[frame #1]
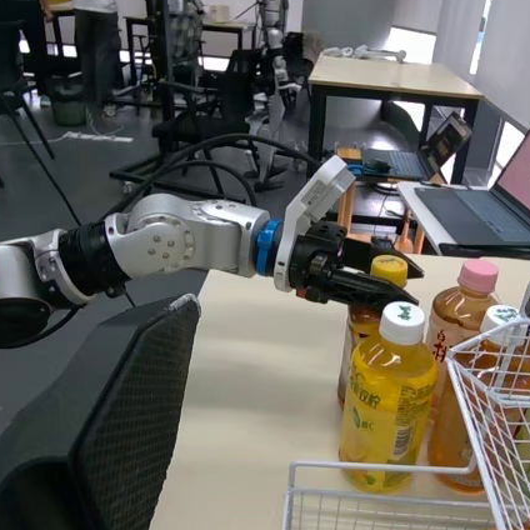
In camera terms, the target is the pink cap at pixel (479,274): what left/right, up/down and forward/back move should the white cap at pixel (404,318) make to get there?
right 6.8 centimetres, then up 2.8 centimetres, then forward 5.7 centimetres
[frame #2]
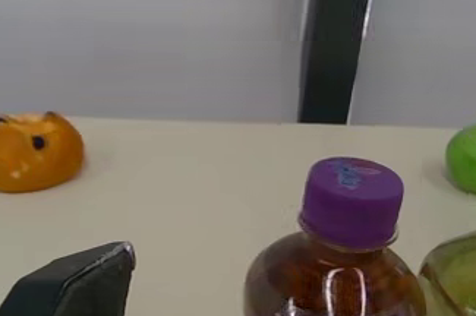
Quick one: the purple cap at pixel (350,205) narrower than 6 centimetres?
yes
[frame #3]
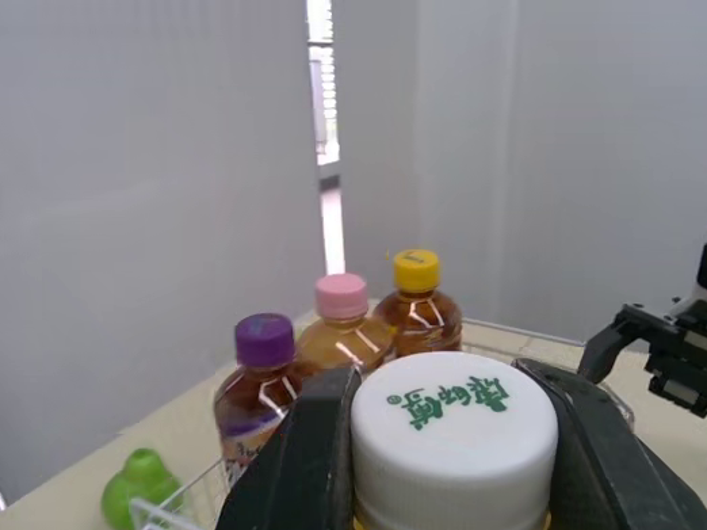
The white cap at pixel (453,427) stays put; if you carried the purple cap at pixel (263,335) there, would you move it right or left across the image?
right
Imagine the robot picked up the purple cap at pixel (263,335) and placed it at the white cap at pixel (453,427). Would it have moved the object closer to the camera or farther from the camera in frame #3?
closer
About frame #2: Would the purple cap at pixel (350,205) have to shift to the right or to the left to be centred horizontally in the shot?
left
